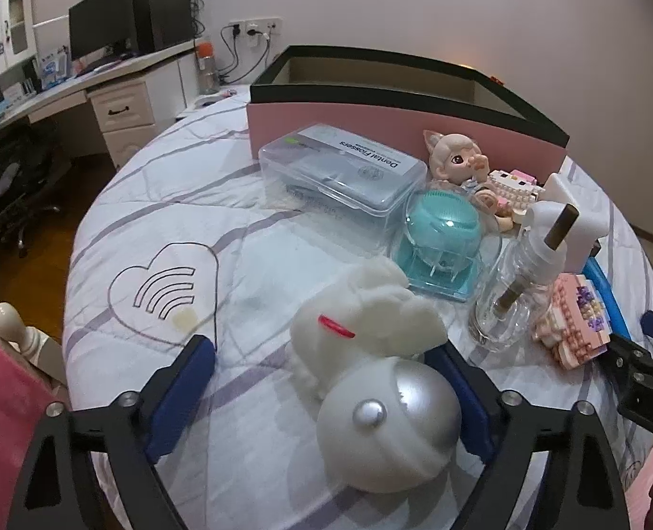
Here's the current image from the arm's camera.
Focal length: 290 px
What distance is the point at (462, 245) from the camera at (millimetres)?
I'd say 136 millimetres.
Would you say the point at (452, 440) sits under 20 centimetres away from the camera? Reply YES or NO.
YES
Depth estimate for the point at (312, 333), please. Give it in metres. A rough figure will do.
Estimated at 0.08 metres.
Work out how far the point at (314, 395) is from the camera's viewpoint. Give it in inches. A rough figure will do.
Depth: 4 inches.
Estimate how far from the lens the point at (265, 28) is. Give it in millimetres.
Depth: 977 millimetres.
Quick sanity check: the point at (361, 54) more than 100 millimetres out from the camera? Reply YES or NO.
YES
